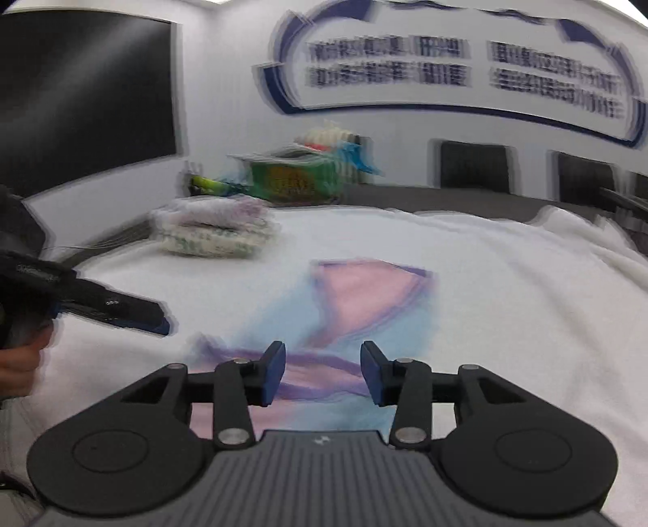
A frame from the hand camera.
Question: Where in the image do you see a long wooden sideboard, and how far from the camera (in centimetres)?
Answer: Not visible

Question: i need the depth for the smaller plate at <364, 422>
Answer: Not in frame

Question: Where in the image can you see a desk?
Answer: <506, 308>

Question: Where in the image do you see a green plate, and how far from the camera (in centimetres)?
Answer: Not visible

